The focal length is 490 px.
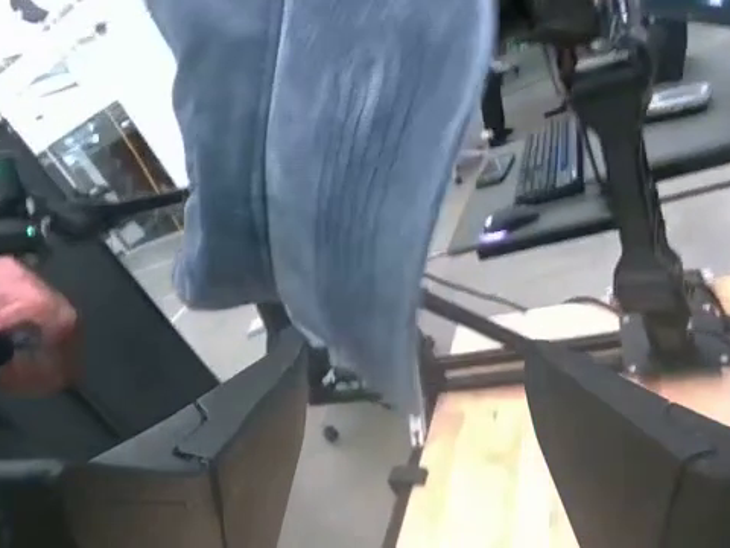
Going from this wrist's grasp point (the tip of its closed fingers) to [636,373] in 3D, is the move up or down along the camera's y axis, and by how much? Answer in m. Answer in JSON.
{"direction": "down", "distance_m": 0.120}

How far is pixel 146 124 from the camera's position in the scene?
4887mm

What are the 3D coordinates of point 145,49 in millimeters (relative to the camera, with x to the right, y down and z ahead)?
(-2113, -2161, 4774)

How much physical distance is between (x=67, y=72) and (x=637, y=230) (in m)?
5.21

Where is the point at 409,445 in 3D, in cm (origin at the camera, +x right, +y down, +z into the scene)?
(7.2, 27.3, 78.1)

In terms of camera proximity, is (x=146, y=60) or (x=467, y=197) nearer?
(x=467, y=197)

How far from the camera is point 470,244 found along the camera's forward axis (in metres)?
1.12

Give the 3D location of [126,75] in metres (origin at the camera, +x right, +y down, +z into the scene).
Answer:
(-2.268, -1.894, 4.734)

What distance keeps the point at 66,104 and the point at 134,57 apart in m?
0.78

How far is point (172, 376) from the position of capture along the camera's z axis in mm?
2539

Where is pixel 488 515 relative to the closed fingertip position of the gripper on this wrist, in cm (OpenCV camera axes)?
(14.5, 28.7, 50.9)

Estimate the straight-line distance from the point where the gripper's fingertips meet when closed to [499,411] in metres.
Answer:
0.70

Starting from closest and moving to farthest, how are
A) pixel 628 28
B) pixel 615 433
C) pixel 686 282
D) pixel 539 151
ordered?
1. pixel 615 433
2. pixel 628 28
3. pixel 686 282
4. pixel 539 151

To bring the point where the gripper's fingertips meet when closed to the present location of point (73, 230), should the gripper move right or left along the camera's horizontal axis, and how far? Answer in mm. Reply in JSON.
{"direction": "left", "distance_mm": 423}

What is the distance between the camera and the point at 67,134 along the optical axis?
452.5 cm

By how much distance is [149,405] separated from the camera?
2.43 m

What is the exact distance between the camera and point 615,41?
0.49 metres

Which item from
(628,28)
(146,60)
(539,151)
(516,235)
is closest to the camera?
(628,28)

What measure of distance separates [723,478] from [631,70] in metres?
0.55

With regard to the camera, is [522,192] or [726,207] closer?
[522,192]

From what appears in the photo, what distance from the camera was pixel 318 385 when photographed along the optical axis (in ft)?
3.18

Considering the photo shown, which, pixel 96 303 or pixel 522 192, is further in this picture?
pixel 96 303

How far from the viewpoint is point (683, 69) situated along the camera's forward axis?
3.705 ft

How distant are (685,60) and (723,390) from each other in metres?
0.92

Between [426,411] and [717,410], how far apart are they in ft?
1.35

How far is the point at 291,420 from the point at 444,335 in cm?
89.6

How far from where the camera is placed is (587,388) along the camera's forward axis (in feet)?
0.26
